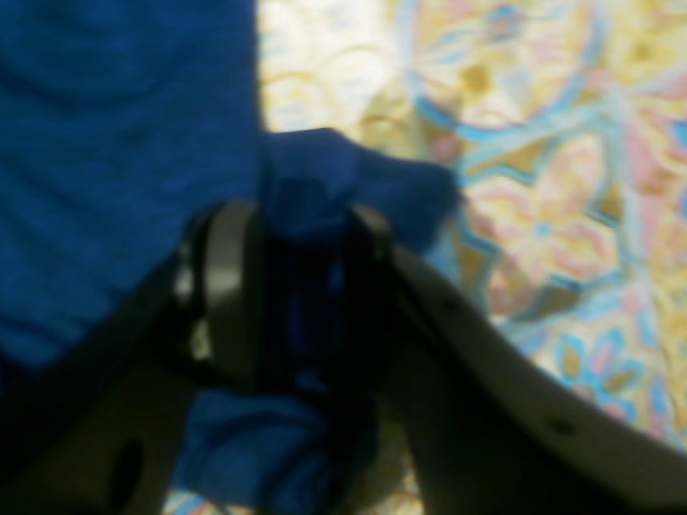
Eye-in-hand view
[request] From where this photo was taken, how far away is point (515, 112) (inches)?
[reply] 7.7in
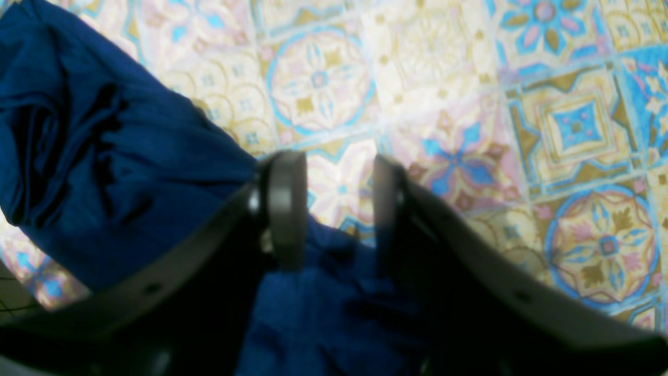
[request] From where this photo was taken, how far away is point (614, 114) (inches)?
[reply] 8.3in
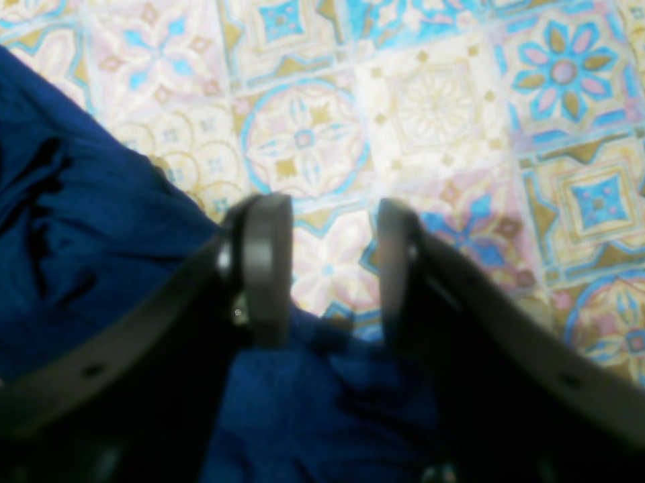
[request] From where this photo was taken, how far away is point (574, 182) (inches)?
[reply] 9.3in
